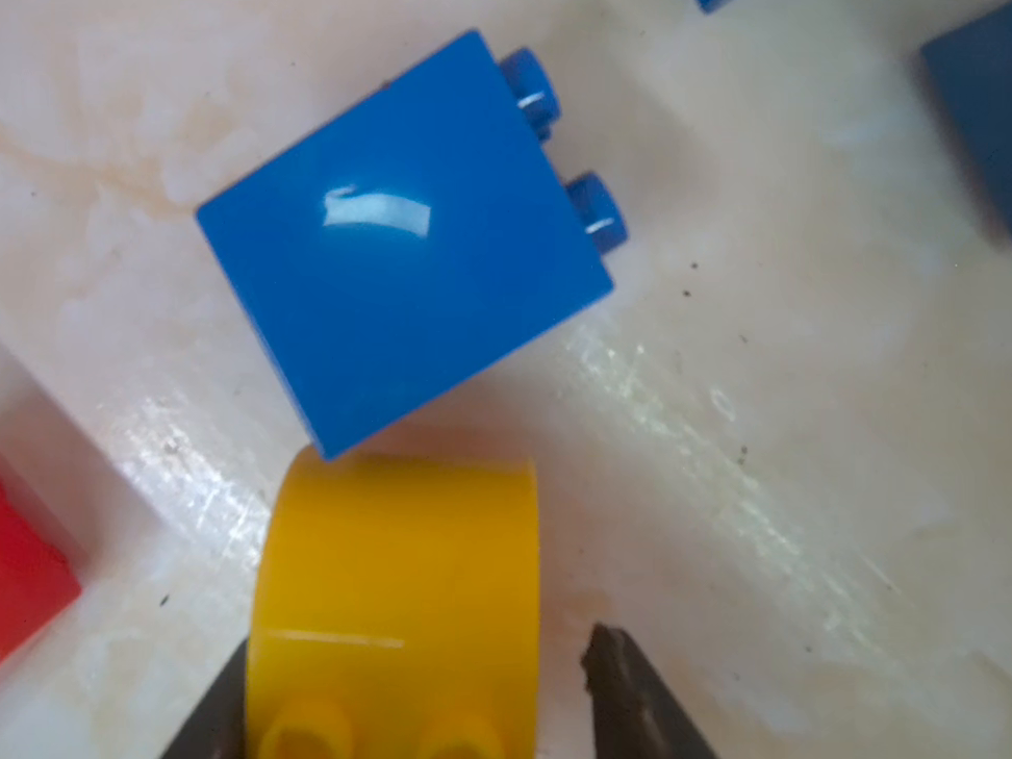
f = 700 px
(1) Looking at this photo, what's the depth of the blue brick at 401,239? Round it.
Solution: 8 centimeters
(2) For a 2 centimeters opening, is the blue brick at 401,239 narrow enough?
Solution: No
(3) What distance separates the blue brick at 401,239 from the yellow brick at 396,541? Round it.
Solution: 3 centimeters
